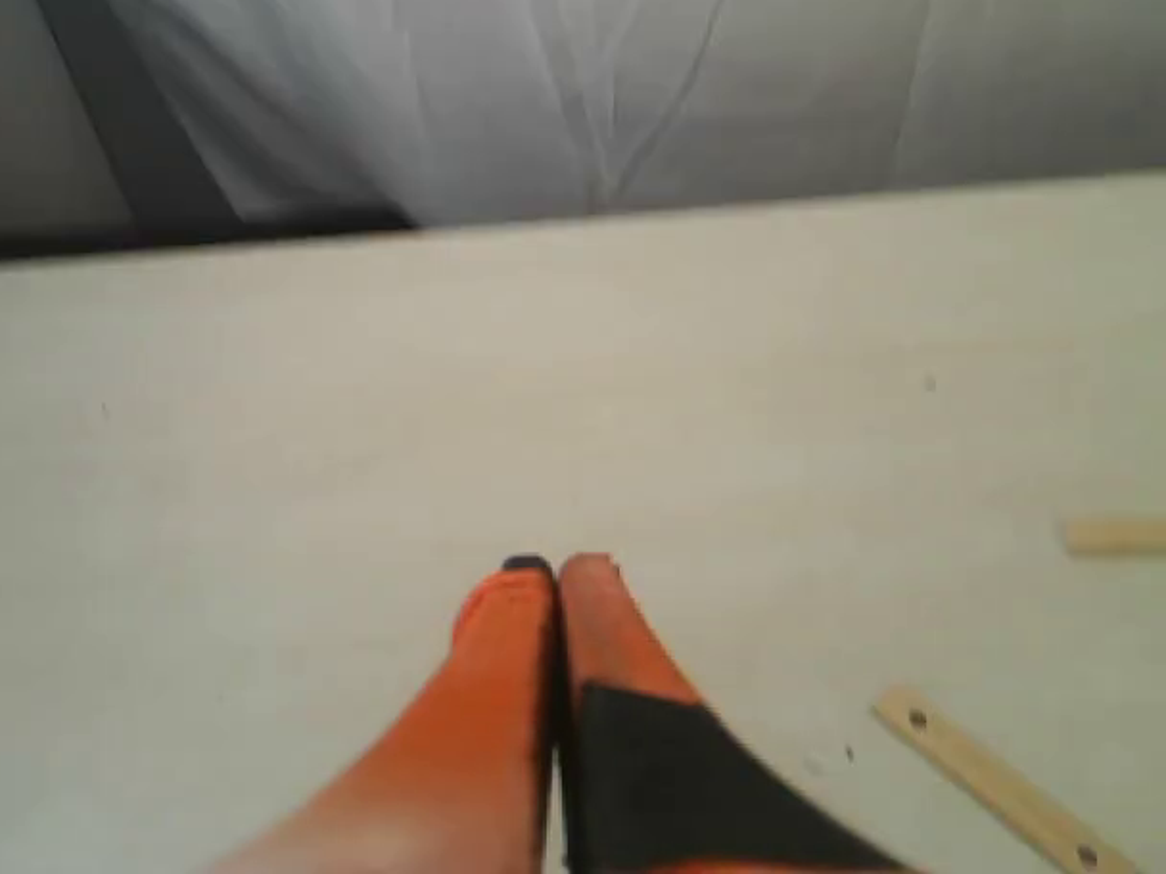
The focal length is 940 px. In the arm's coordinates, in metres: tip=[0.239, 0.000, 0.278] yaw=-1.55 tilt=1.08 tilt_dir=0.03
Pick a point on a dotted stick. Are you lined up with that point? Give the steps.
Dotted stick: at (996, 786)
Where the gripper would land if lowered vertically: below the image
Gap right in the image: about 0.176 m
Gap up in the image: about 0.075 m
Image right, in the arm's axes = (cos(yaw), sin(yaw)) = (cos(-1.55), sin(-1.55)) = (0.021, -1.000)
Image up, in the arm's axes = (-sin(yaw), cos(yaw)) = (1.000, 0.021)
Move = gap right * image right + gap up * image up = 0.176 * (0.021, -1.000) + 0.075 * (1.000, 0.021) = (0.079, -0.174) m
Goal = tip + move = (0.239, 0.000) + (0.079, -0.174) = (0.318, -0.174) m
Length of the move = sqrt(0.079^2 + (-0.174)^2) = 0.191 m
Lined up (within 0.02 m)? 0.191 >= 0.02, so no
